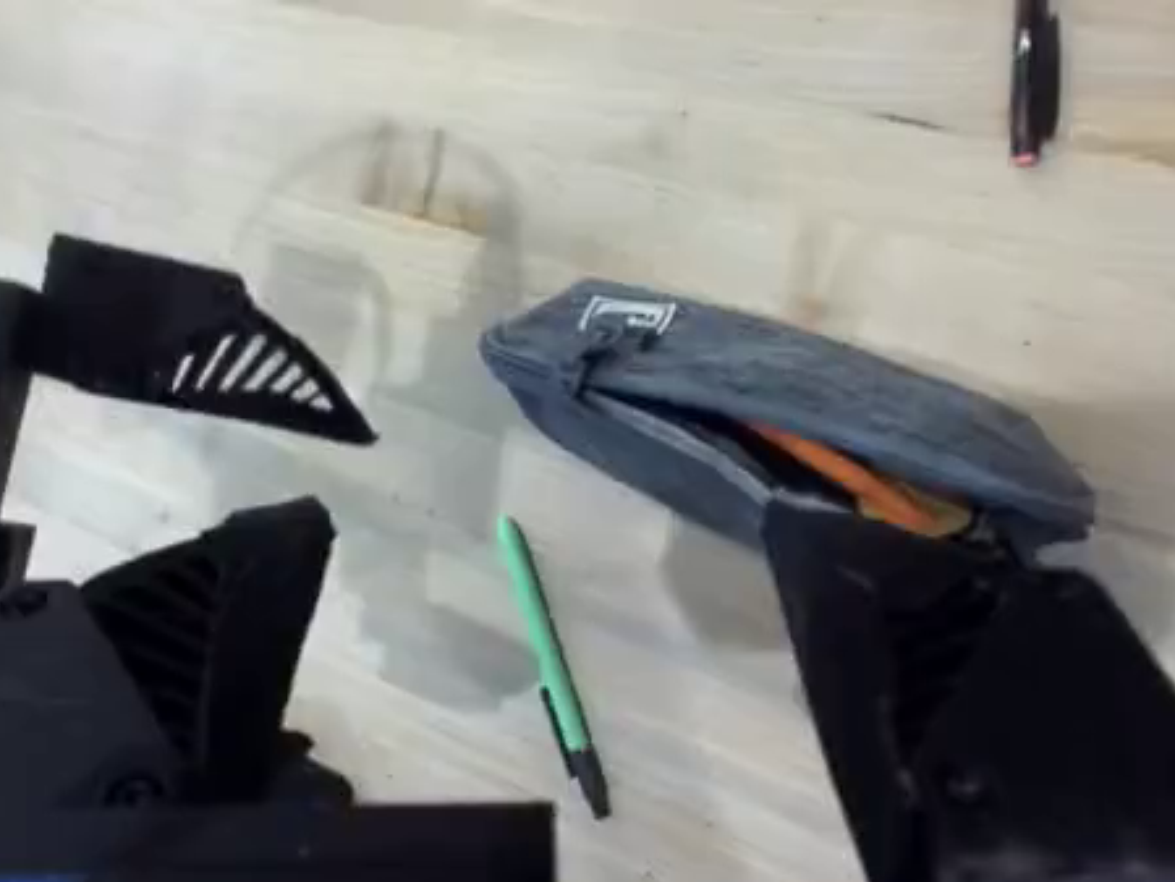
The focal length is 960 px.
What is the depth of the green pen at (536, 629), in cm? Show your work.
Actual size ≈ 14.6 cm
Opposite edges: (499, 517), (600, 817)
Size in the image = √((600 − 499)² + (817 − 517)²) = 317 px
Distance = focal length × actual size / size in the image = 960 × 14.6 / 317 = 44.2 cm
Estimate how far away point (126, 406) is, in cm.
55.9
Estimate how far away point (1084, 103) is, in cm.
36.8
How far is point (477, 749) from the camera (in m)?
0.47
